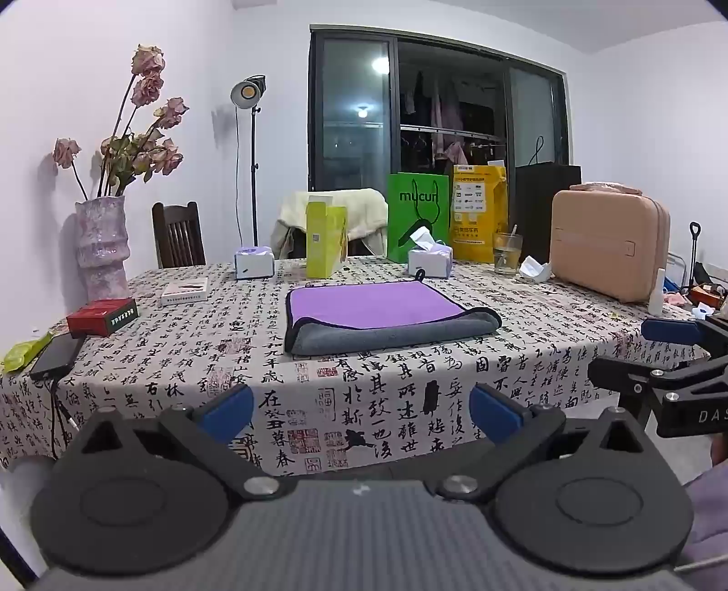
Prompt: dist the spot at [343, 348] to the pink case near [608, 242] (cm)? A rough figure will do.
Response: 62 centimeters

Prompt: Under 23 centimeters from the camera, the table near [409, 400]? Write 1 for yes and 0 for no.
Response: 0

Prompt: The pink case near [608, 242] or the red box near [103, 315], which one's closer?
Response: The red box

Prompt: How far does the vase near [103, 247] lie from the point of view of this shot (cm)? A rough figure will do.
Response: 56 centimeters

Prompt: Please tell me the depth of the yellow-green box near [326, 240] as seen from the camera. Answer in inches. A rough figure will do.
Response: 31 inches

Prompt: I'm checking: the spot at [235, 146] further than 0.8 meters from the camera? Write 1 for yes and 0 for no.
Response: 1

